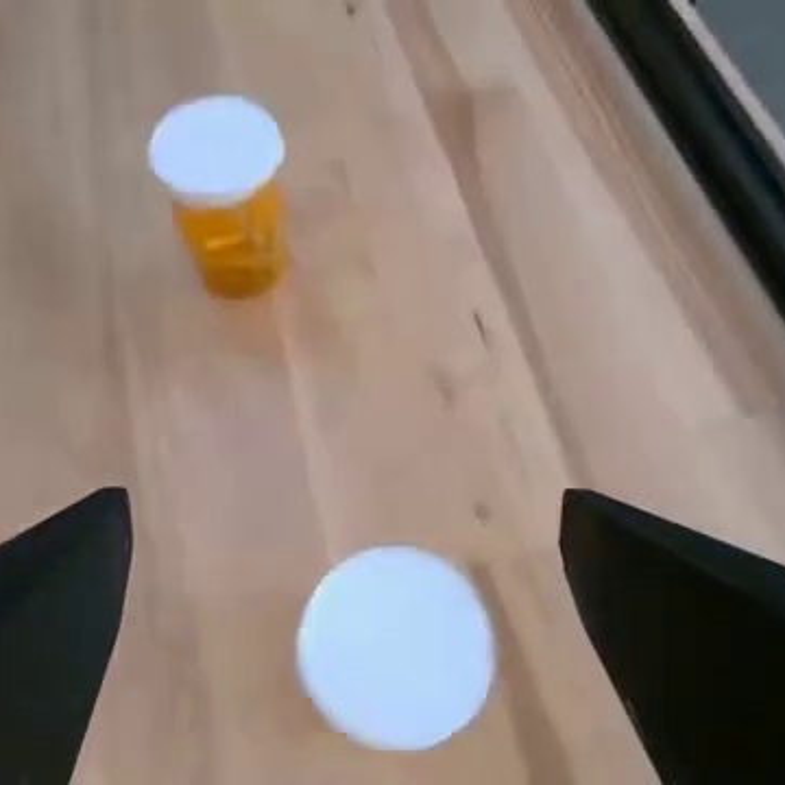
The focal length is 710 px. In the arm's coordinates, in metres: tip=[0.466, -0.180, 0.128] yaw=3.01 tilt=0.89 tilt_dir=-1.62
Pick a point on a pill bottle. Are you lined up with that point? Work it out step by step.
Pill bottle: at (393, 650)
Spot straight below the gripper: (367, 615)
Gap right in the image ≈ 0.006 m
Gap up in the image ≈ -0.008 m
Image right, in the arm's axes = (cos(yaw), sin(yaw)) = (cos(3.01), sin(3.01)) = (-0.991, 0.131)
Image up, in the arm's axes = (-sin(yaw), cos(yaw)) = (-0.131, -0.991)
Move = gap right * image right + gap up * image up = 0.006 * (-0.991, 0.131) + (-0.008) * (-0.131, -0.991) = (-0.005, 0.009) m
Goal = tip + move = (0.466, -0.180) + (-0.005, 0.009) = (0.461, -0.171) m
Length of the move = sqrt((-0.005)^2 + 0.009^2) = 0.010 m
Lined up (within 0.02 m)? 0.010 < 0.02, so yes
